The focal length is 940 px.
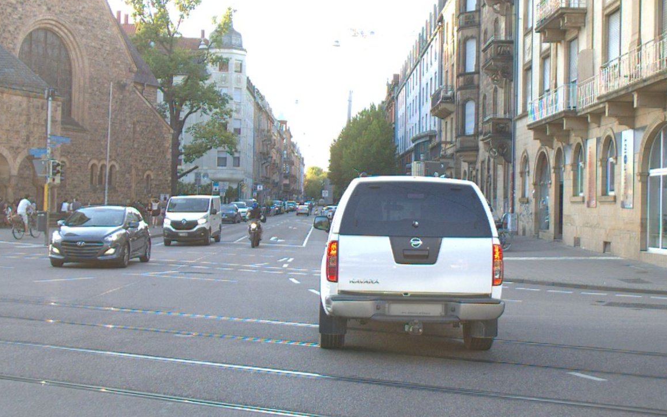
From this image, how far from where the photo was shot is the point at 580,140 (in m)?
33.0

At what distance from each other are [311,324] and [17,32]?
5181cm

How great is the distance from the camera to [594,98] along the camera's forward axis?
3174 cm

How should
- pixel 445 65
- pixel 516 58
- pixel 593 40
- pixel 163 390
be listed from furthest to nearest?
pixel 445 65 > pixel 516 58 > pixel 593 40 > pixel 163 390

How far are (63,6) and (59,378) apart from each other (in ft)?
190

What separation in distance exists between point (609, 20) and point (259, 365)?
24.6 metres

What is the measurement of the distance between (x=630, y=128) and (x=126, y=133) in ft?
158

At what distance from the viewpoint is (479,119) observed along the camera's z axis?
183ft

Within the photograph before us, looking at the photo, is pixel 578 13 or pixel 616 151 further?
pixel 578 13

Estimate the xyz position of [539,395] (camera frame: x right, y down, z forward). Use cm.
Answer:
(172, 148, 779)

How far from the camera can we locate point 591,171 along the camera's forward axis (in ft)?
104

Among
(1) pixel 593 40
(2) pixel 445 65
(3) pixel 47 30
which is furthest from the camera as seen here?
(2) pixel 445 65

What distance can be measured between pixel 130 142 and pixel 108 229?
47304 millimetres

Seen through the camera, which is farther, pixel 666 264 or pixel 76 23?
pixel 76 23

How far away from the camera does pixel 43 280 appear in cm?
1882

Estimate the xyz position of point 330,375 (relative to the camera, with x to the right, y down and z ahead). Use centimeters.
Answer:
(-2, 146, 858)

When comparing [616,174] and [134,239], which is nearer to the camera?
[134,239]

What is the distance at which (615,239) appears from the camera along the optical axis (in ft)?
94.7

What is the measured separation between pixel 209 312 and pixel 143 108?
6100 centimetres

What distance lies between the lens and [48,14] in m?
61.2

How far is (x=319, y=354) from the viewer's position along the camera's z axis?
965cm

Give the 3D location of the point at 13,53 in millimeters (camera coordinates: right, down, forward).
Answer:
(-19853, -9144, 58528)

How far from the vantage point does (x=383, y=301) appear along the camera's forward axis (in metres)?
8.74
